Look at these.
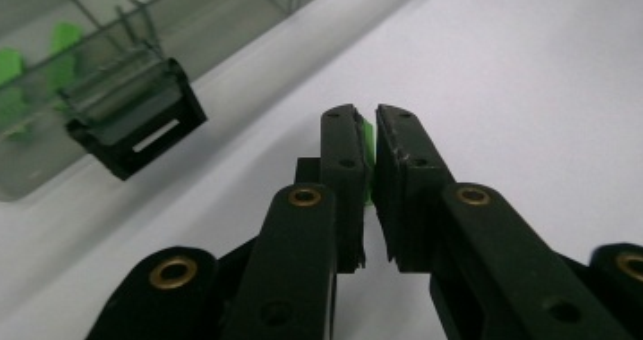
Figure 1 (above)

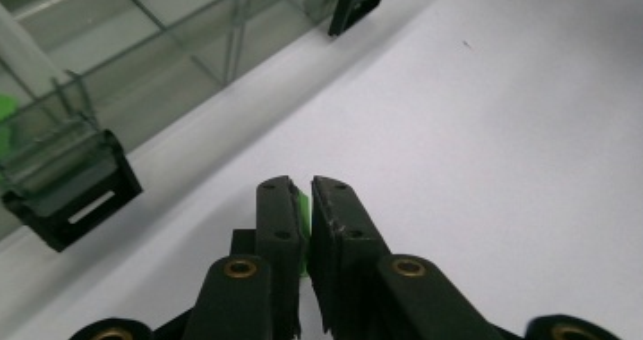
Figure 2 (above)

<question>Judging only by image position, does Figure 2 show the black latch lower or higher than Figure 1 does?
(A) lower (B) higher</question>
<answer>(A)</answer>
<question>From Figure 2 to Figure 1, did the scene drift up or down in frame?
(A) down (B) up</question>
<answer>(B)</answer>
